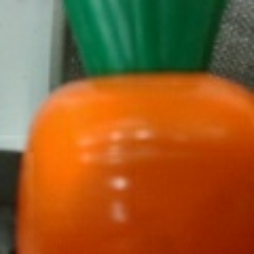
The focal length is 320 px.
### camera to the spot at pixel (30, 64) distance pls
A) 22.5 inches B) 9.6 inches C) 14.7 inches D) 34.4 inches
B

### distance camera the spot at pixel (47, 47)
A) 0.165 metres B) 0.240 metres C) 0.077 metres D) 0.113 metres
B

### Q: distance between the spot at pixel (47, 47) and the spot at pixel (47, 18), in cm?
2.1 centimetres

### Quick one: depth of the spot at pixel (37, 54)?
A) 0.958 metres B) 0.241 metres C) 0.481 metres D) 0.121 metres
B

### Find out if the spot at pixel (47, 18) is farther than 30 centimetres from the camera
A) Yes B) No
B

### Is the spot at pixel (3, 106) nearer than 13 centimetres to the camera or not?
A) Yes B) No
B

